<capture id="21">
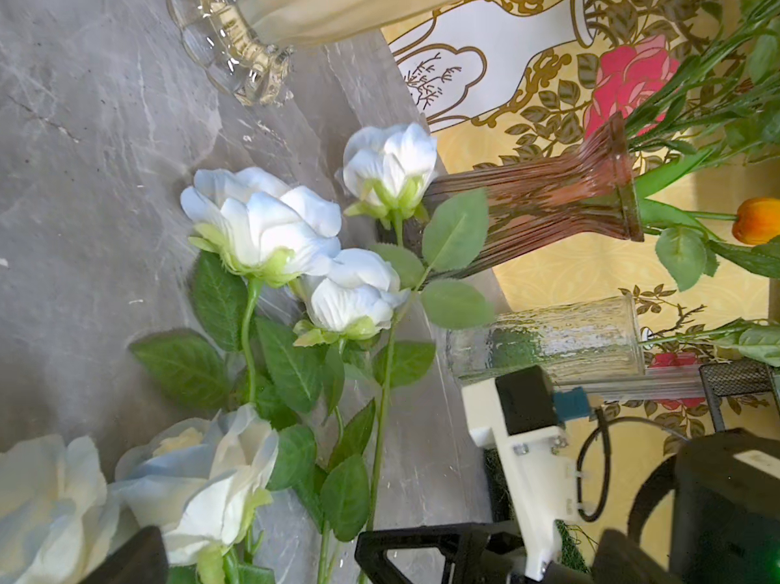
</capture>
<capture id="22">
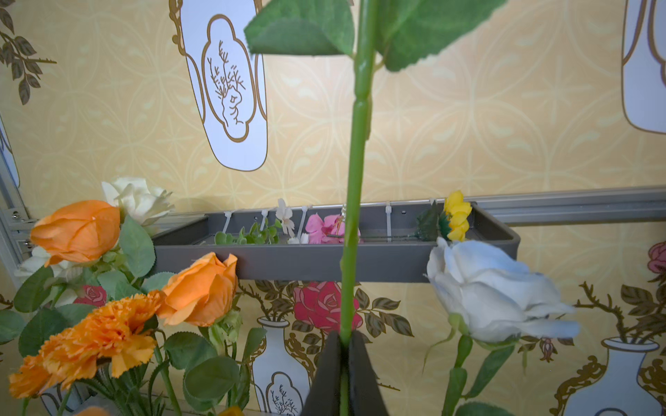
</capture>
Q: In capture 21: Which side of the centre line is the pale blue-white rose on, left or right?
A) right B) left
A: B)
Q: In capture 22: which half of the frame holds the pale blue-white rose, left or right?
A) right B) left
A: A)
